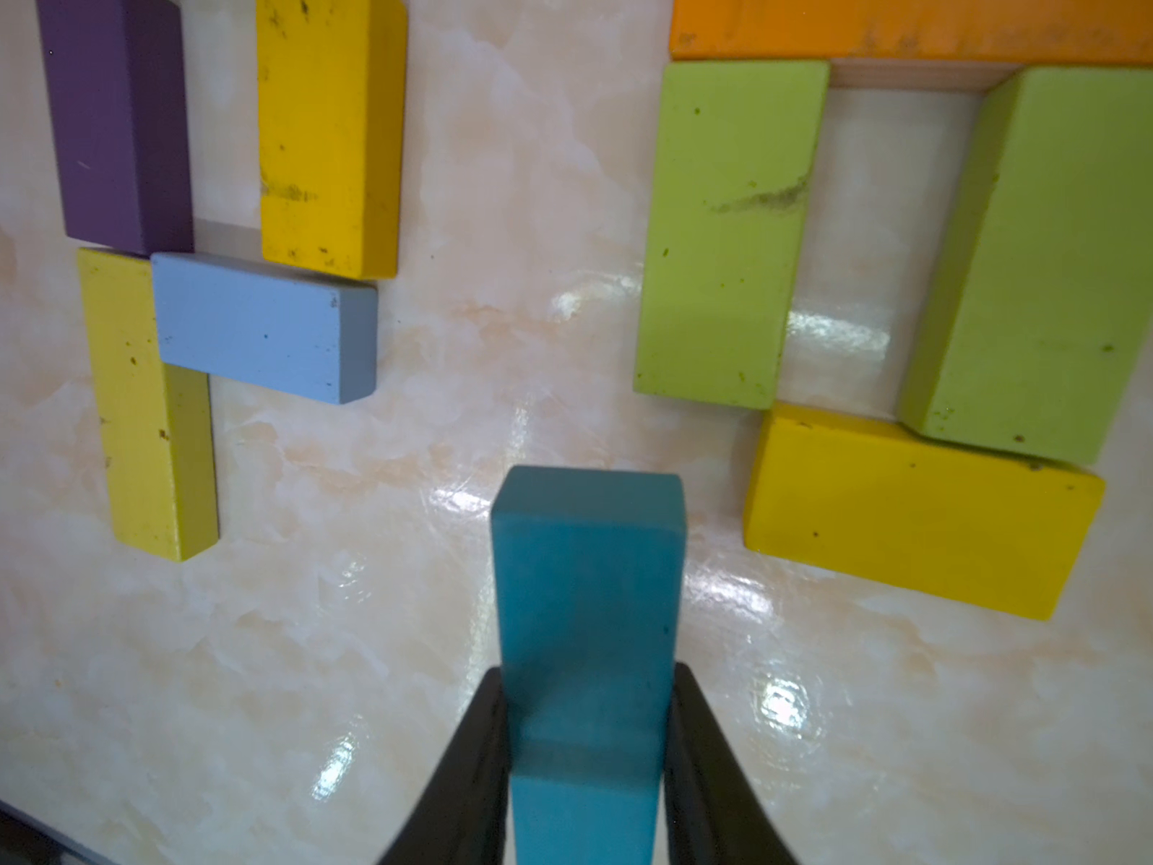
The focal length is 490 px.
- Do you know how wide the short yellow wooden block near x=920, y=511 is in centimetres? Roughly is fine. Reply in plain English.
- The span of the short yellow wooden block near x=920, y=511 from edge to edge is 3 cm.
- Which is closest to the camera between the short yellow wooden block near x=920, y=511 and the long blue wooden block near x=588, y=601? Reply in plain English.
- Of the short yellow wooden block near x=920, y=511 and the long blue wooden block near x=588, y=601, nearest the camera position is the long blue wooden block.
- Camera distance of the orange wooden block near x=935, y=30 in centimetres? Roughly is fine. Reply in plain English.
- The photo places the orange wooden block near x=935, y=30 at a depth of 8 cm.
